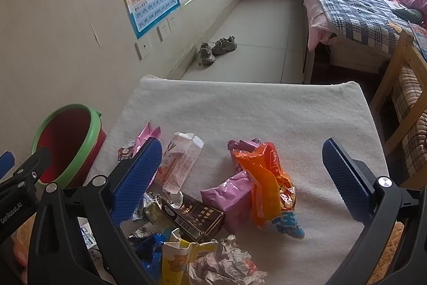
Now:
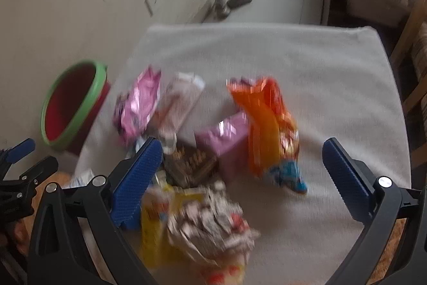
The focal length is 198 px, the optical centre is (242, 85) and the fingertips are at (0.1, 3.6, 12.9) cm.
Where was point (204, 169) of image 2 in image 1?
[213, 224]
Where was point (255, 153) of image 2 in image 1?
[258, 207]
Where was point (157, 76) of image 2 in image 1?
[156, 132]
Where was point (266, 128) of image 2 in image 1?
[269, 187]
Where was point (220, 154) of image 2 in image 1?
[226, 210]
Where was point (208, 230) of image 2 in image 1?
[230, 275]
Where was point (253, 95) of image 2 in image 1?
[255, 159]
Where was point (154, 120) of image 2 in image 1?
[158, 177]
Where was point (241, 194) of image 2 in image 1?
[246, 242]
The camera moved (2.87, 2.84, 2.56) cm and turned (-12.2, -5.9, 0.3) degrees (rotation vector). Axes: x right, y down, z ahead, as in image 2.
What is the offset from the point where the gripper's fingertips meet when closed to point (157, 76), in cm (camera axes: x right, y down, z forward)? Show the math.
In image 1: (156, 132)
Lens distortion: noticeable, but triangulation still works here
Without the rotation = (156, 132) rotated by (12.2, 5.9, -0.3) degrees = (181, 88)
Parallax in x = 181 - 157 = 24 px
Pixels from centre = 181 - 242 = -61 px
Depth = (focal length * move right - pixels from centre * move ahead) / parallax = (198 * 2.87 - (-61) * 2.56) / 24 = (568.26 - (-156.16)) / 24 = 724.42 / 24 = 30.2 cm
Right of the camera: about -13.8 cm
Down from the camera: about -1.4 cm
Offset = (right, down, depth) - fingertips = (-13.8, -1.4, 30.2) - (0.1, 3.6, 12.9) = (-13.9, -5.0, 17.3) cm
Between the fingers? no
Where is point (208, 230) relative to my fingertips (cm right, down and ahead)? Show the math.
In image 1: (230, 275)
Lens distortion: noticeable, but triangulation still works here
Without the rotation = (230, 275) rotated by (12.2, 5.9, -0.3) degrees = (251, 207)
Parallax in x = 251 - 208 = 43 px
Pixels from centre = 251 - 242 = 9 px
Depth = (focal length * move right - pixels from centre * move ahead) / parallax = (198 * 2.87 - 9 * 2.56) / 43 = (568.26 - 23.04) / 43 = 545.22 / 43 = 12.7 cm
Right of the camera: about -2.8 cm
Down from the camera: about 11.8 cm
Offset = (right, down, depth) - fingertips = (-2.8, 11.8, 12.7) - (0.1, 3.6, 12.9) = (-2.9, 8.2, -0.2) cm
Between the fingers? no
